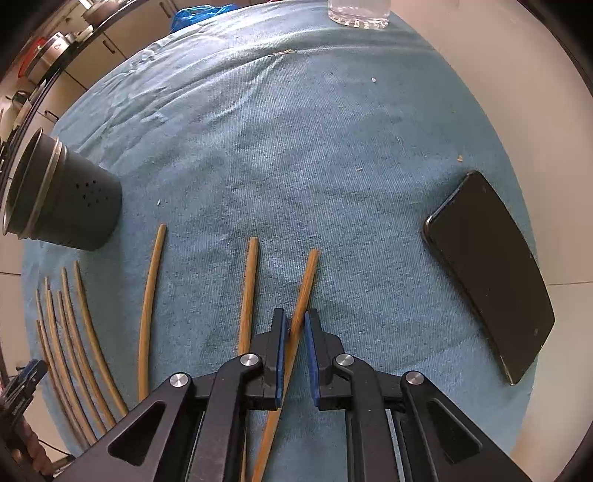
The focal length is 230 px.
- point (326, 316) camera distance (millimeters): 126
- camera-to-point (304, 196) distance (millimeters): 136
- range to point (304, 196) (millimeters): 136
